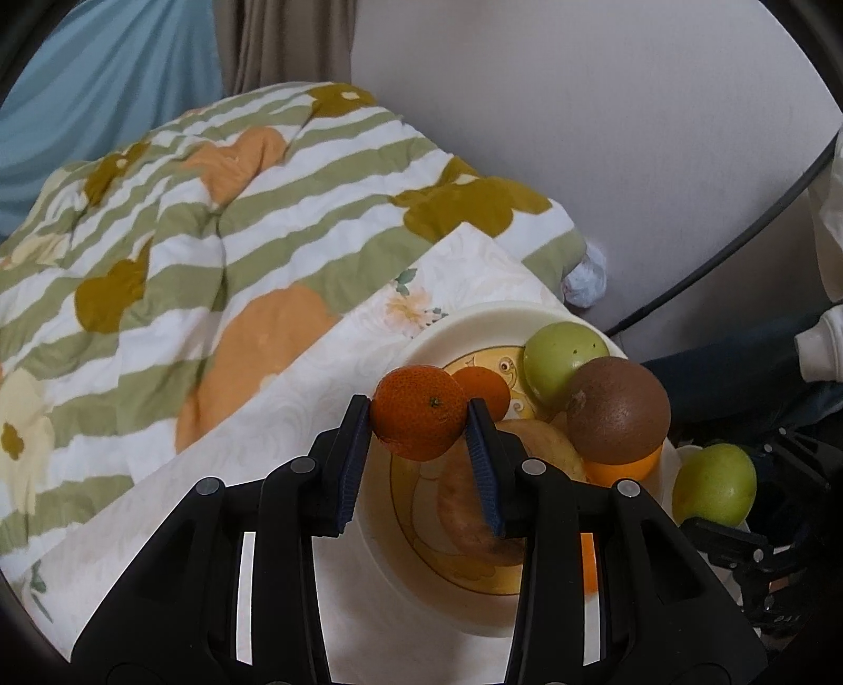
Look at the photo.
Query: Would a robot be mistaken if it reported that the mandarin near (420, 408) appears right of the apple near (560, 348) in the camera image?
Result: Yes
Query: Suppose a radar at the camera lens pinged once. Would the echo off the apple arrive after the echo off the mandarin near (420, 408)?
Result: Yes
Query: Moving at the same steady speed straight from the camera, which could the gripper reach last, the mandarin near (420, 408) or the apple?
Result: The apple
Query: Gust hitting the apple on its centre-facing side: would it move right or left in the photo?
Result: Right
